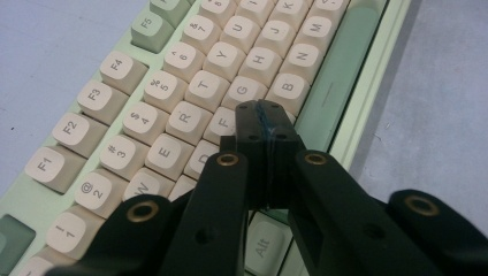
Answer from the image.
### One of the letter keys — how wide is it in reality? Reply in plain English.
One of the letter keys is approximately 1.6 cm in width.

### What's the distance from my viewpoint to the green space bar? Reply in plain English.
The camera is separated from the green space bar by 11.7 cm.

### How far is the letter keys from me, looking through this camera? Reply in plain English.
The letter keys have a depth from the camera of 12.2 cm.

